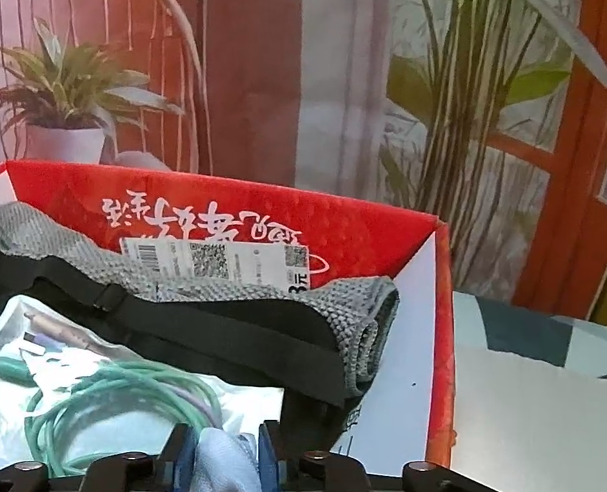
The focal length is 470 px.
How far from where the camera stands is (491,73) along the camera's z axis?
0.449 m

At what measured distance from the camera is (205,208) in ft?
0.950

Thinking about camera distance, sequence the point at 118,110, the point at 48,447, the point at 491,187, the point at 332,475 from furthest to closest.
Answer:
the point at 118,110
the point at 491,187
the point at 48,447
the point at 332,475

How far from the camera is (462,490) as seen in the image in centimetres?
7.7

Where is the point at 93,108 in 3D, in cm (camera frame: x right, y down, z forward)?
(-27.1, -19.3, 58.4)

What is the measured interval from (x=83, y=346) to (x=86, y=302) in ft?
0.119

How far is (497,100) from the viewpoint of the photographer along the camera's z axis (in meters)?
0.461

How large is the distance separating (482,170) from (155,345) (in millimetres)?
406

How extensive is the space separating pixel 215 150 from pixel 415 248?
0.373m

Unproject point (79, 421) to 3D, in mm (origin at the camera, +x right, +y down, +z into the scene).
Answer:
(-83, 64, 156)

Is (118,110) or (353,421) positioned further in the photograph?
(118,110)

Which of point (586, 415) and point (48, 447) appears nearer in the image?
point (48, 447)

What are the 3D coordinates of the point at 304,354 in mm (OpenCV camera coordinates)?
(1, 48, 212)

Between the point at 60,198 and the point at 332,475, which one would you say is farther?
the point at 60,198

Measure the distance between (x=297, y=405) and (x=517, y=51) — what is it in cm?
41.9

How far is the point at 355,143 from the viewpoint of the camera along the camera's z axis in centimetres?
53.2

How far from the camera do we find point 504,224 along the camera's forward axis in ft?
1.692

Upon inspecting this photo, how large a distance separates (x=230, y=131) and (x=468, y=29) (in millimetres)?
298

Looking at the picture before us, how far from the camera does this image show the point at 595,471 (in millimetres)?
267

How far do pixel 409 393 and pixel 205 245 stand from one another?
0.567 ft

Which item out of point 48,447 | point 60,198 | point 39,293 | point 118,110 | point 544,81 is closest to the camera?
point 48,447

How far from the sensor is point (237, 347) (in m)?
0.223

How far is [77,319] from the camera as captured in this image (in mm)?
232
